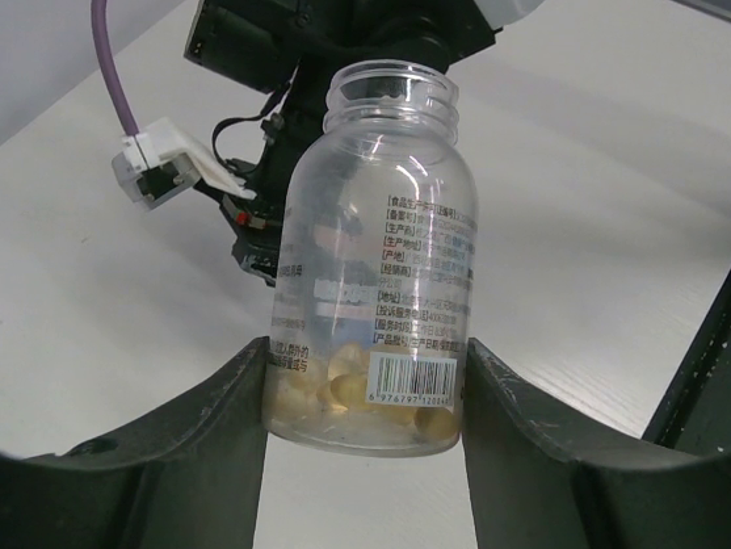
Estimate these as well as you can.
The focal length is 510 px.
In the actual world, the surface at <150, 219> is how far from the surface at <579, 55>?
(A) 51.0 centimetres
(B) 28.9 centimetres
(C) 90.0 centimetres
Answer:
(A) 51.0 centimetres
In this photo, does the surface at <227, 104> lie less than 100 centimetres from the point the shot was taken from?
(A) No
(B) Yes
Answer:
(B) Yes
Estimate how far from the lens the surface at <579, 55> is.
(A) 37.5 centimetres
(B) 59.1 centimetres
(C) 23.8 centimetres
Answer:
(B) 59.1 centimetres
What's the range from the camera to the surface at <311, 271>?
(A) 26.7 centimetres
(B) 8.2 centimetres
(C) 18.0 centimetres
(D) 12.1 centimetres
Answer:
(D) 12.1 centimetres
which is deeper the surface at <150, 219> or the surface at <477, 364>
(A) the surface at <150, 219>
(B) the surface at <477, 364>
Answer:
(A) the surface at <150, 219>
